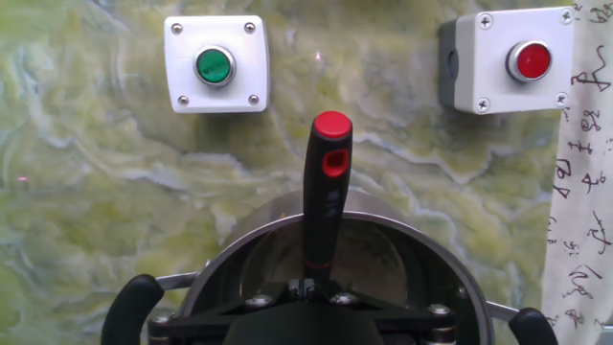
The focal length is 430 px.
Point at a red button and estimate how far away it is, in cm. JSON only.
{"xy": [533, 57], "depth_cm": 30.7}
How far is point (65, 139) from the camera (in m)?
0.400
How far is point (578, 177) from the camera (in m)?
0.423
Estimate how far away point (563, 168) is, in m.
0.425
